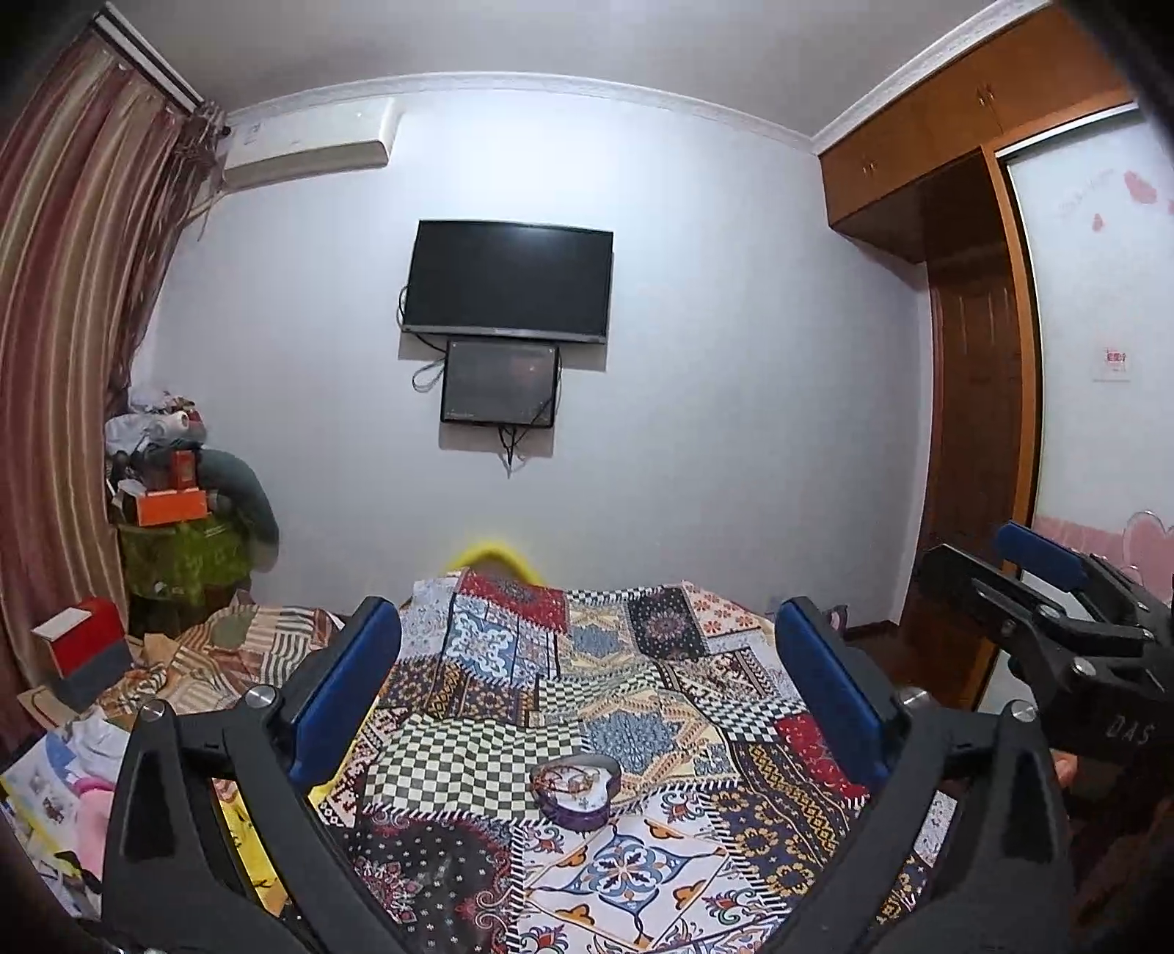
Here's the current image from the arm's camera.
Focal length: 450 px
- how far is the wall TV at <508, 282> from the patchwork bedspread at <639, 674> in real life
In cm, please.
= 131.0
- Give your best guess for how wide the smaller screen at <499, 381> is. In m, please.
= 0.392
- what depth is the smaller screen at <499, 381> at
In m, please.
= 1.490
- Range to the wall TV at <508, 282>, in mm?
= 1457
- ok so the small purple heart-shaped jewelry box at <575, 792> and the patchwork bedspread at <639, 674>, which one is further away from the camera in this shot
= patchwork bedspread
